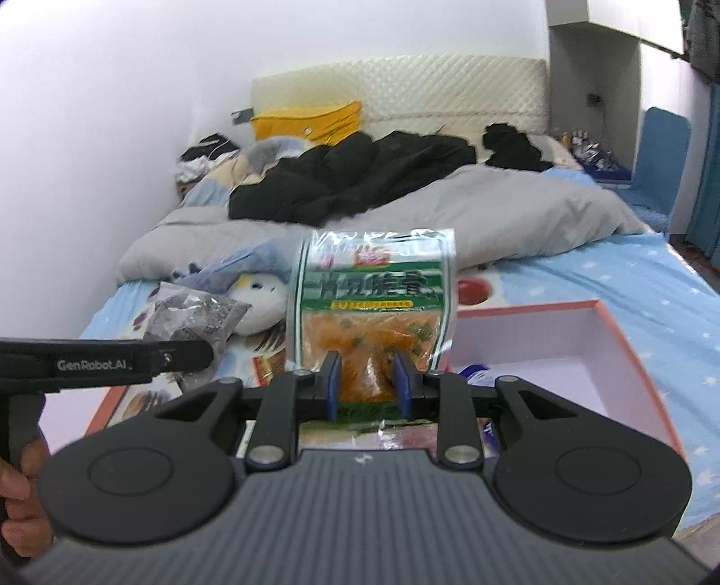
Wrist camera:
<question>Estimate, in the real 3D scene, the distance from the shallow pink-rimmed box seen at (559, 356) to the green-and-orange snack bag seen at (374, 306).
A: 47.4 centimetres
B: 75.1 centimetres</question>
<answer>A</answer>
<question>Work out how far the shallow pink-rimmed box seen at (559, 356) is from the camera's viewpoint.
A: 25.3 centimetres
B: 48.6 centimetres</question>
<answer>B</answer>
<question>Let me know the depth of the blue star-printed sheet seen at (630, 270).
A: 63.1 centimetres
B: 225.9 centimetres
C: 427.4 centimetres
D: 119.4 centimetres</question>
<answer>A</answer>
<question>the depth at pixel (124, 98)?
A: 74.7 centimetres
B: 115.9 centimetres
C: 179.9 centimetres
D: 48.1 centimetres</question>
<answer>B</answer>
<question>Depth check: which is nearer the camera, pixel (215, 209) or the green-and-orange snack bag seen at (374, 306)?
A: the green-and-orange snack bag seen at (374, 306)
B: pixel (215, 209)</question>
<answer>A</answer>
